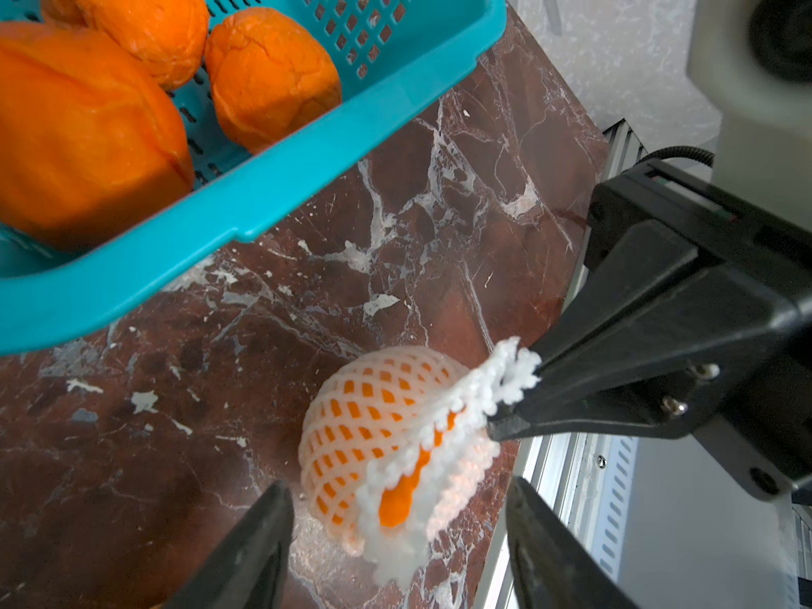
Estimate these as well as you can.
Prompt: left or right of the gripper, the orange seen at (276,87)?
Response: I'm going with left.

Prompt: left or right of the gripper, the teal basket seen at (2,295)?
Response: I'm going with left.

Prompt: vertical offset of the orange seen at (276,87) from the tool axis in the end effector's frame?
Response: Move 3.9 in up.

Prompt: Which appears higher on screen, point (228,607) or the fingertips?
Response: In the picture, the fingertips appear higher than point (228,607).

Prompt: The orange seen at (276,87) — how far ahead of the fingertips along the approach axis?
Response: Estimated 4.5 in.

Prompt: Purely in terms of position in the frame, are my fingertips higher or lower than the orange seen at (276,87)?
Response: The fingertips are lower in the frame.

